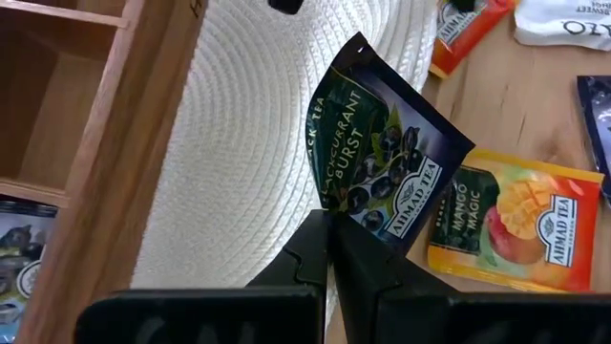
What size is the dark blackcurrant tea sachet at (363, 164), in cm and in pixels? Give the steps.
Actual span: about 4.9 cm
Opposite edges: (335, 210), (412, 89)
Span in the image = sqrt((412 - 335)^2 + (210 - 89)^2) = 143 px
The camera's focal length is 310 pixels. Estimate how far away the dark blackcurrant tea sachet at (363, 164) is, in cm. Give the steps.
Depth = focal length * actual span / span in the image = 310 * 4.9 / 143 = 10.6 cm
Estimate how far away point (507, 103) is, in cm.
16.3
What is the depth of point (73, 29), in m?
0.144
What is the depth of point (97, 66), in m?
0.172
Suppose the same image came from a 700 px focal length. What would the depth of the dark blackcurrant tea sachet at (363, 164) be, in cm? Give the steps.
Depth = focal length * actual span / span in the image = 700 * 4.9 / 143 = 24.0 cm
